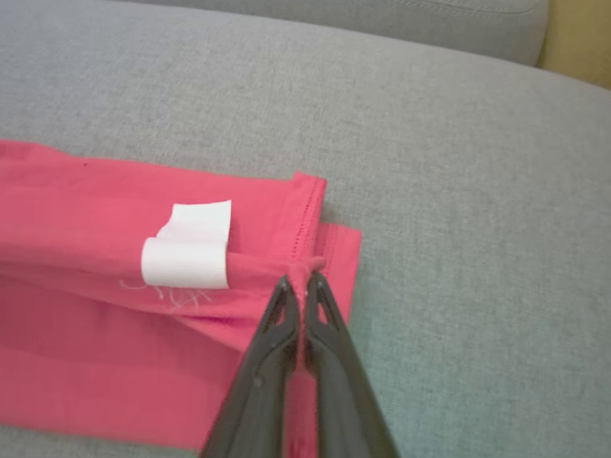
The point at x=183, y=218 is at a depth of 13.7 cm.
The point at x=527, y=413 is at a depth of 14.7 cm.
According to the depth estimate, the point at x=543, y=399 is 15.1 cm from the camera.
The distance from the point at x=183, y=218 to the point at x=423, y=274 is 12.3 cm.
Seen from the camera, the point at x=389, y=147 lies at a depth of 20.9 cm.
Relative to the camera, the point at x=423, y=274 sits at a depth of 17.2 cm.
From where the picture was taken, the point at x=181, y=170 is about 16.7 cm away.
